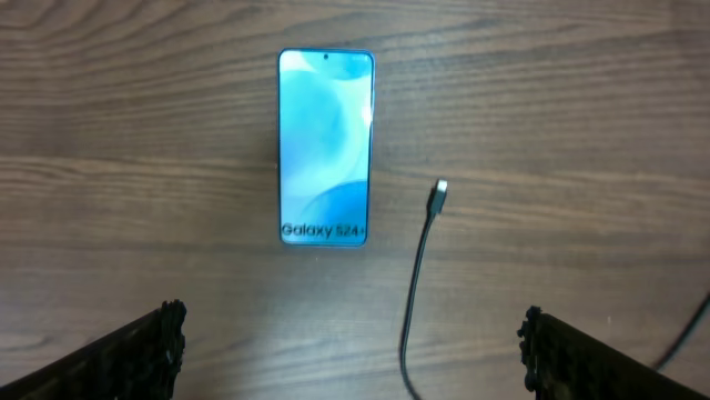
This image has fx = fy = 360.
end effector to the phone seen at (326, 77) axial (inches): 8.7
the phone sideways distance from gripper (inches; count right as positive): -0.9
Camera frame vertical offset sign from the tool axis for the phone: up
